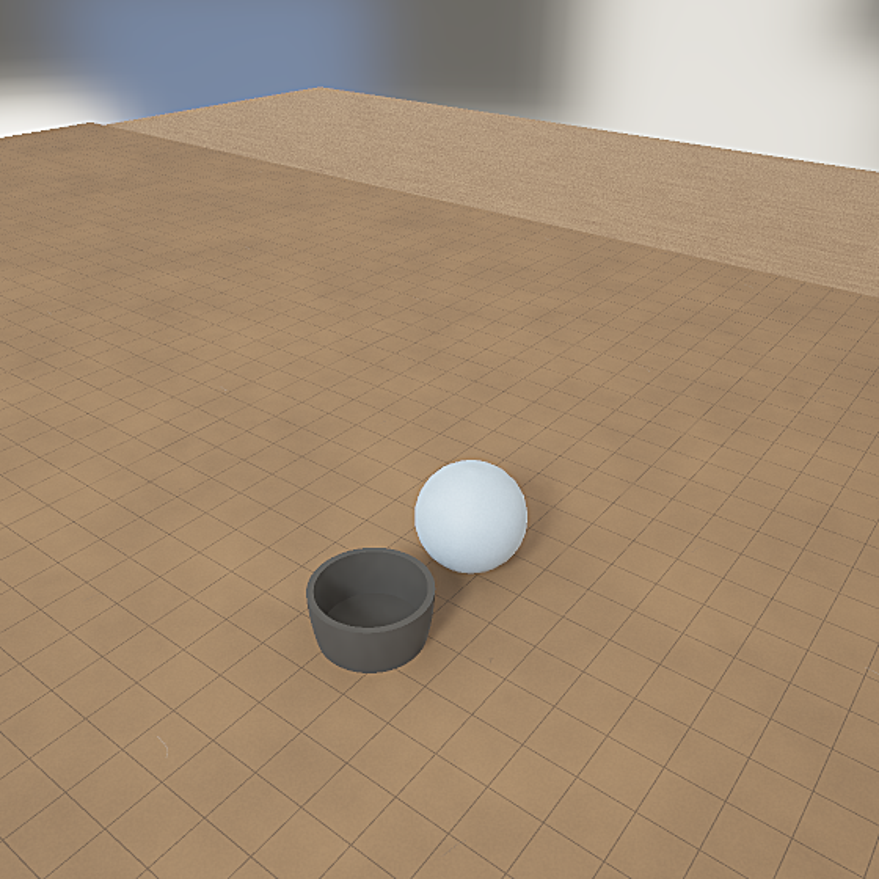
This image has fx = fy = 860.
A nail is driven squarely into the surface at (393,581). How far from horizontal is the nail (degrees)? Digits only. 8
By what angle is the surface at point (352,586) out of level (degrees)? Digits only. 81
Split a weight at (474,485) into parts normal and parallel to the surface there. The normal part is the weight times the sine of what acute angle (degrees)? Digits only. 68
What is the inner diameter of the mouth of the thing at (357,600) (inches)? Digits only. 1.5
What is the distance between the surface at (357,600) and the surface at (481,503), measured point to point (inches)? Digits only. 2.3
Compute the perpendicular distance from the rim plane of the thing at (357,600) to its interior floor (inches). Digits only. 0.7
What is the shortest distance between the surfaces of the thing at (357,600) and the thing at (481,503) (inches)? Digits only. 0.4
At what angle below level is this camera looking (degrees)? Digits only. 31
